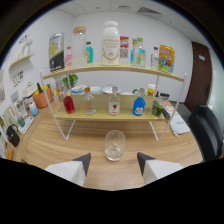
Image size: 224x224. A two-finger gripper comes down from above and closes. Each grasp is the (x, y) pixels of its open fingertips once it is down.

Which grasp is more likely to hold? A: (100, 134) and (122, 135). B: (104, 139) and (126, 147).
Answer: B

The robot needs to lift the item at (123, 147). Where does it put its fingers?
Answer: [[102, 142], [127, 144]]

